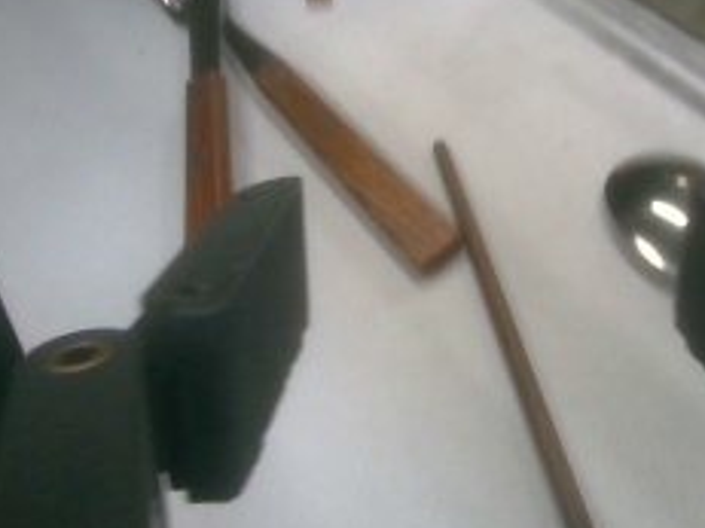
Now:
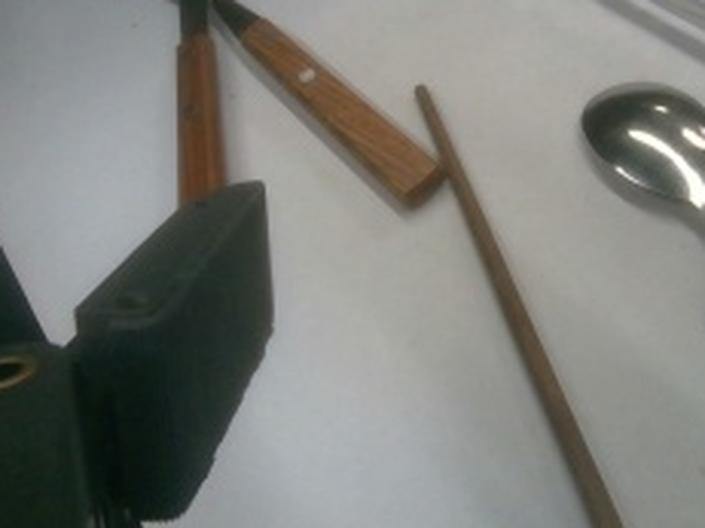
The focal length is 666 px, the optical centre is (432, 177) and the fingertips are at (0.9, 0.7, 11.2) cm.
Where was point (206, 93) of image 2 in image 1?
[216, 136]
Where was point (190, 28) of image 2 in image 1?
[201, 64]
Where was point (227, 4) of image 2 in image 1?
[241, 38]
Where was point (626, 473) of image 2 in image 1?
out of view
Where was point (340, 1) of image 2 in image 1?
[356, 39]
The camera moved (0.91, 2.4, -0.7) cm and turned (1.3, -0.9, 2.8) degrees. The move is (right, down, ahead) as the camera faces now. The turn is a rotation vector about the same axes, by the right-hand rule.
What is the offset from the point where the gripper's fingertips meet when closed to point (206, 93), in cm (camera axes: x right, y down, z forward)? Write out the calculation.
In image 1: (216, 136)
Lens distortion: small
Without the rotation = (216, 136) rotated by (-1.3, 0.9, -2.8) degrees = (226, 162)
Shift in y = 162 - 93 = 69 px
Pixels from centre = 162 - 177 = -15 px
Depth = (focal length * move down - pixels from centre * move ahead) / shift = (666 * 2.4 - (-15) * (-0.7)) / 69 = (1598.4 - 10.5) / 69 = 1587.9 / 69 = 23.0 cm
Right of the camera = (x - centre x) * depth / focal length = (206 - 432) * 23.0 / 666 = -7.8 cm
Down from the camera = (y - centre y) * depth / focal length = (93 - 177) * 23.0 / 666 = -2.9 cm
Offset = (right, down, depth) - fingertips = (-7.8, -2.9, 23.0) - (0.9, 0.7, 11.2) = (-8.7, -3.6, 11.8) cm
Would closing now pinch that exact spot? no
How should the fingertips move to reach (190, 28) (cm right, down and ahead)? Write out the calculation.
In image 1: (201, 64)
Lens distortion: small
Without the rotation = (201, 64) rotated by (-1.3, 0.9, -2.8) degrees = (209, 91)
Shift in y = 91 - 28 = 63 px
Pixels from centre = 91 - 177 = -86 px
Depth = (focal length * move down - pixels from centre * move ahead) / shift = (666 * 2.4 - (-86) * (-0.7)) / 63 = (1598.4 - 60.2) / 63 = 1538.2 / 63 = 24.4 cm
Right of the camera = (x - centre x) * depth / focal length = (190 - 432) * 24.4 / 666 = -8.9 cm
Down from the camera = (y - centre y) * depth / focal length = (28 - 177) * 24.4 / 666 = -5.5 cm
Offset = (right, down, depth) - fingertips = (-8.9, -5.5, 24.4) - (0.9, 0.7, 11.2) = (-9.8, -6.2, 13.2) cm
Would closing now pinch that exact spot? no
